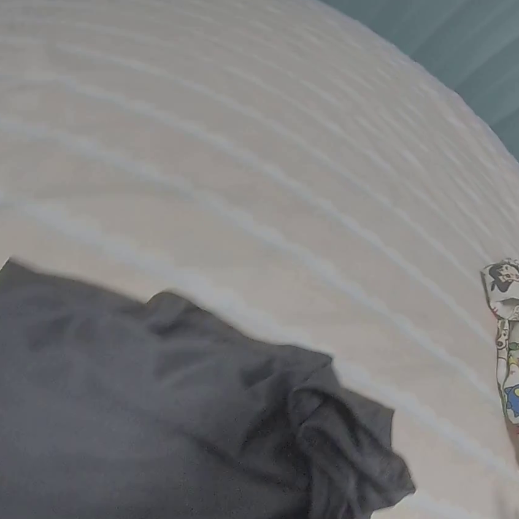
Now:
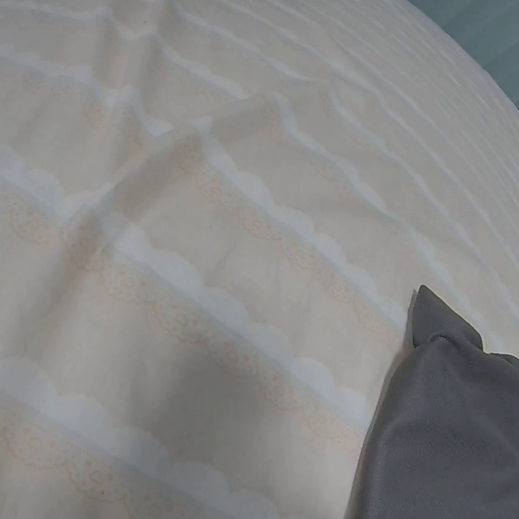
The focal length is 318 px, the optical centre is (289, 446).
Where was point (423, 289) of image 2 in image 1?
[5, 261]
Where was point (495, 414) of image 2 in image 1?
[92, 379]
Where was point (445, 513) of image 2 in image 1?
out of view
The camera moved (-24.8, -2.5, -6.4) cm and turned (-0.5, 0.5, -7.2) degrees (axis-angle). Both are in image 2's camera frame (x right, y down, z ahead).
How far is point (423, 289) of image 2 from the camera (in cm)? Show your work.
Match in image 1: (5, 261)
Lens distortion: too large to triangulate
Estimated depth ≈ 19.4 cm
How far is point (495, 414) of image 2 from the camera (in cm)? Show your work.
Match in image 1: (92, 379)
Lens distortion: too large to triangulate
Estimated depth ≈ 20.8 cm
